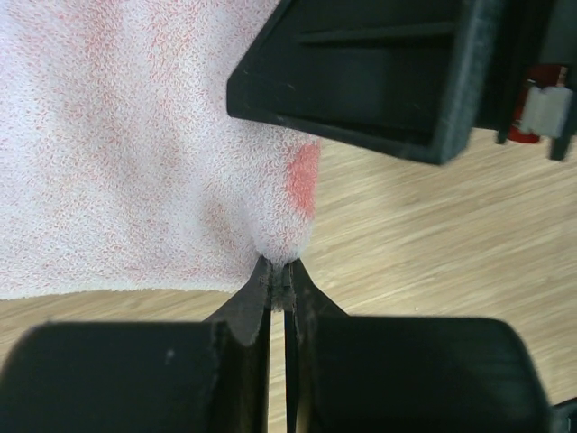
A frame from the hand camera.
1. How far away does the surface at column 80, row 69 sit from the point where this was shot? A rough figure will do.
14 centimetres.
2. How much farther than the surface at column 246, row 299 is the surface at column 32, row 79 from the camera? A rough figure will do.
4 centimetres.
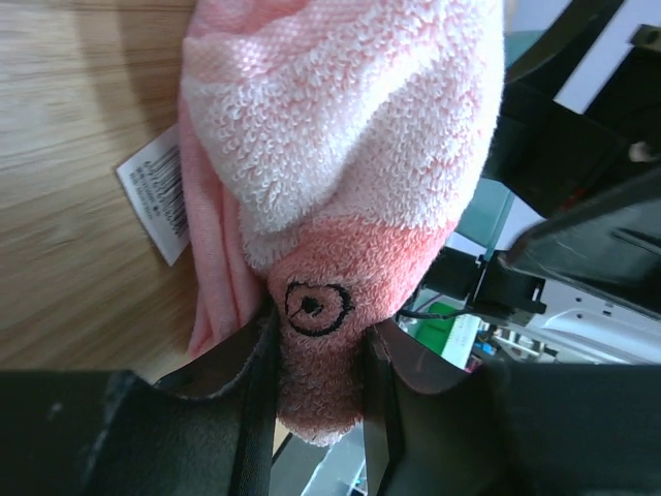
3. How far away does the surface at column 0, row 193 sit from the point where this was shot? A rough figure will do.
7 centimetres.
